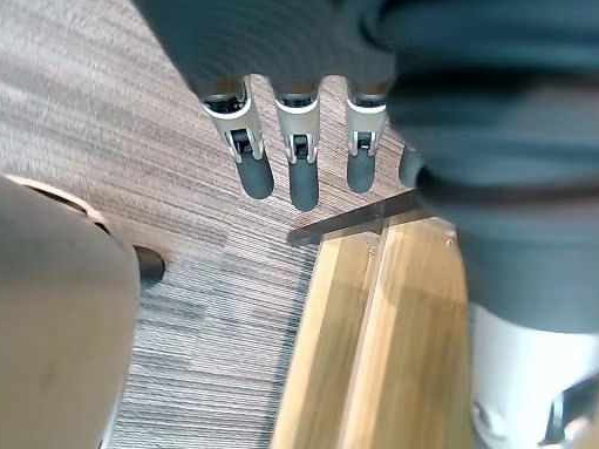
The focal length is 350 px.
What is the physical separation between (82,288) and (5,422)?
6.6cm

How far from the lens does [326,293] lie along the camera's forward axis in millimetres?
505

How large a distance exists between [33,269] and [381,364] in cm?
28.4

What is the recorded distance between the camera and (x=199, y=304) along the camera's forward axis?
544 mm

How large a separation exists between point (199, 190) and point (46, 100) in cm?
22.1

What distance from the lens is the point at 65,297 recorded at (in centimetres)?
16.6

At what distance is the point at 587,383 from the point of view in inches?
2.25

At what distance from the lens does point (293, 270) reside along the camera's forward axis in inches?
23.96

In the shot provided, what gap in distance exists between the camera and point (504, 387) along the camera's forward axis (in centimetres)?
6.3

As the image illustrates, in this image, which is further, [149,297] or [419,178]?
[149,297]

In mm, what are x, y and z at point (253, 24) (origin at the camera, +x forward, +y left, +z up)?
(69, 8, 37)

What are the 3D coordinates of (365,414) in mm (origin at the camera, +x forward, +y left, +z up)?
(320, -63, -181)

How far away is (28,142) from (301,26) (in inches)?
21.86

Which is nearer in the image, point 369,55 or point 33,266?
point 369,55

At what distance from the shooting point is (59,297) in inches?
6.38

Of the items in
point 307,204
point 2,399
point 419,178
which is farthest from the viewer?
point 307,204

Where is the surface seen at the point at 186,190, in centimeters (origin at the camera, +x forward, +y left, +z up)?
(55.5, 17.0, 5.1)

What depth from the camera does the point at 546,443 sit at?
6.4 centimetres

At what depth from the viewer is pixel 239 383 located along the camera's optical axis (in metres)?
0.553

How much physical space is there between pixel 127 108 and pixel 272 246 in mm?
292

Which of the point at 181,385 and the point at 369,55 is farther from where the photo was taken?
the point at 181,385

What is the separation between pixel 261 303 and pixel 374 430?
11.98 inches

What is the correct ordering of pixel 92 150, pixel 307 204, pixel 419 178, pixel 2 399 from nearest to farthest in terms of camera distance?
pixel 419 178
pixel 2 399
pixel 307 204
pixel 92 150
